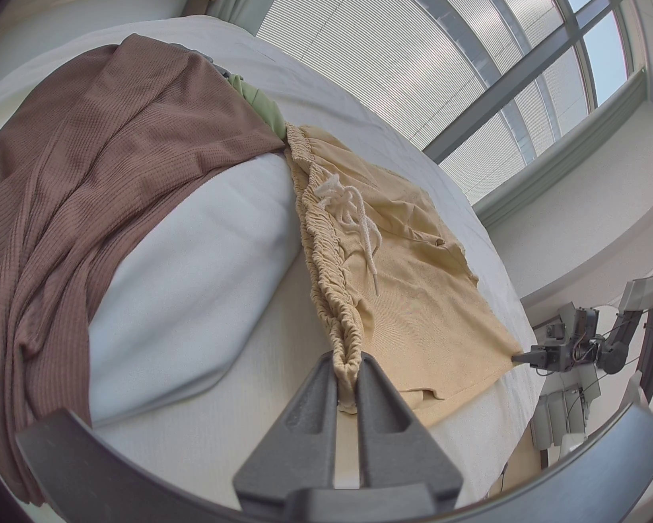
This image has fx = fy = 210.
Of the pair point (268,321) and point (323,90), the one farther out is point (323,90).
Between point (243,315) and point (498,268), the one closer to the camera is point (243,315).
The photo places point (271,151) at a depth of 200 mm.
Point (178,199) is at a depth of 112 mm.
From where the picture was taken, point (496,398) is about 273 mm away.
